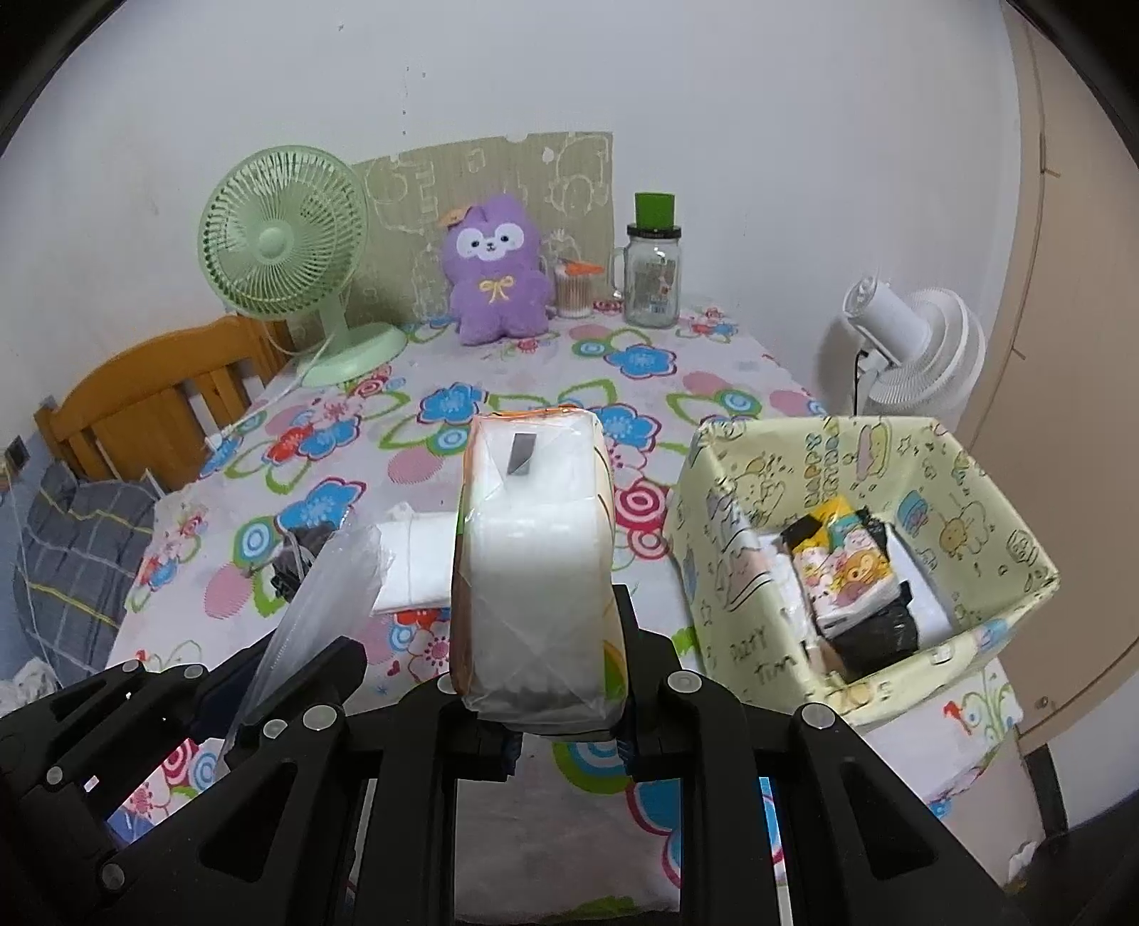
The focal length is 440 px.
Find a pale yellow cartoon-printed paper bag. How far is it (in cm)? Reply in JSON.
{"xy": [749, 477], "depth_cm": 23.9}
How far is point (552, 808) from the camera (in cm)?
17.0
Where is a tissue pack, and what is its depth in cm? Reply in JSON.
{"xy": [535, 625], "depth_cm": 6.3}
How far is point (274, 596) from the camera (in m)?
0.267
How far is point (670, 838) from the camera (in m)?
0.153
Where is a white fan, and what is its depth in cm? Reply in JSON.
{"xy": [923, 365], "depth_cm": 53.9}
